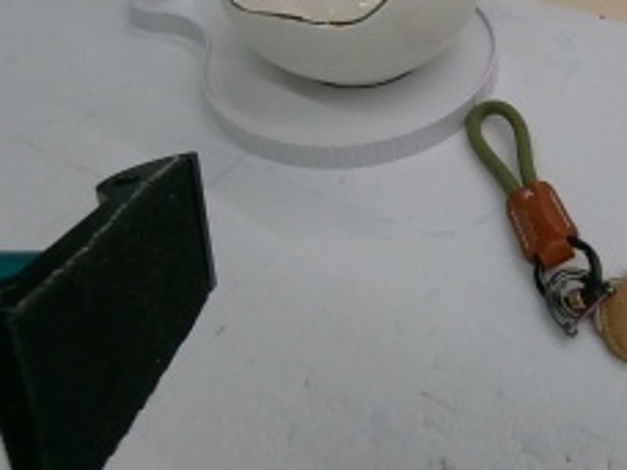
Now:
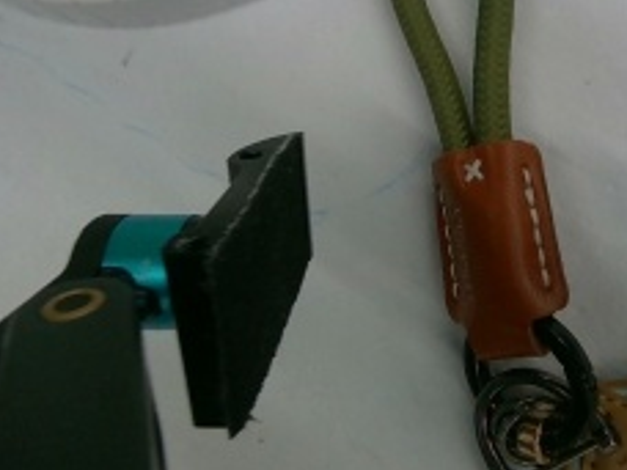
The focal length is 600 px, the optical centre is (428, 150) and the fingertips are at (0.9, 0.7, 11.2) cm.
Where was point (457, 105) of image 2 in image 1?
[514, 181]
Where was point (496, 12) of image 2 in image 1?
[525, 148]
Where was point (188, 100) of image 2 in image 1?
[374, 194]
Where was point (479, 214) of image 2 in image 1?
[533, 207]
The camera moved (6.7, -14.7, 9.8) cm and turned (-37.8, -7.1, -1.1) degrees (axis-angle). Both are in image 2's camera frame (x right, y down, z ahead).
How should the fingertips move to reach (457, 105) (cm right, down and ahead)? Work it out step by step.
Same point in image 1: (514, 181)
Lens distortion: small
Without the rotation = (514, 181) rotated by (37.8, 7.1, 1.1) degrees = (626, -271)
Disparity in y = -271 - 105 = -376 px
Pixels from centre = -271 - 150 = -421 px
Depth = (focal length × move down - pixels from centre × move ahead) / disparity = (600 × (-14.7) - (-421) × 9.8) / (-376) = (-8820 - (-4125.8)) / (-376) = -4694.2 / (-376) = 12.5 cm
Right of the camera = (x - centre x) × depth / focal length = (457 - 428) × 12.5 / 600 = 0.6 cm
Down from the camera = (y - centre y) × depth / focal length = (105 - 150) × 12.5 / 600 = -0.9 cm
From the fingertips = (right, down, depth) - fingertips = (0.6, -0.9, 12.5) - (0.9, 0.7, 11.2) = (-0.3, -1.6, 1.3) cm
If I closed now, would that point be between the fingertips? no
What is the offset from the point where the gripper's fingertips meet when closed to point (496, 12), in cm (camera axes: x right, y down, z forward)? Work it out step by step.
Same point in image 1: (525, 148)
Lens distortion: small
Without the rotation = (525, 148) rotated by (37.8, 7.1, 1.1) degrees = (649, -324)
Disparity in y = -324 - 12 = -336 px
Pixels from centre = -324 - 150 = -474 px
Depth = (focal length × move down - pixels from centre × move ahead) / disparity = (600 × (-14.7) - (-474) × 9.8) / (-336) = (-8820 - (-4645.2)) / (-336) = -4174.8 / (-336) = 12.4 cm
Right of the camera = (x - centre x) × depth / focal length = (496 - 428) × 12.4 / 600 = 1.4 cm
Down from the camera = (y - centre y) × depth / focal length = (12 - 150) × 12.4 / 600 = -2.9 cm
From the fingertips = (right, down, depth) - fingertips = (1.4, -2.9, 12.4) - (0.9, 0.7, 11.2) = (0.5, -3.6, 1.2) cm
If I closed now, would that point be between the fingertips? no
